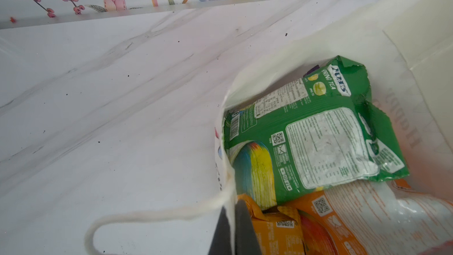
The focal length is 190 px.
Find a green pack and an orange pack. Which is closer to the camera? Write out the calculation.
Green pack: pixel (311, 139), depth ≈ 16.5 cm
Orange pack: pixel (373, 225), depth ≈ 14.0 cm
Compare the depths: 14.0 < 16.5
Closer: orange pack
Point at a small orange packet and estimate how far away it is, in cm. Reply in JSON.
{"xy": [277, 227], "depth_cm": 15.6}
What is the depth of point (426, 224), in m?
0.125
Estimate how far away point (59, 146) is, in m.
0.323
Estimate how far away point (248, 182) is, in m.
0.177
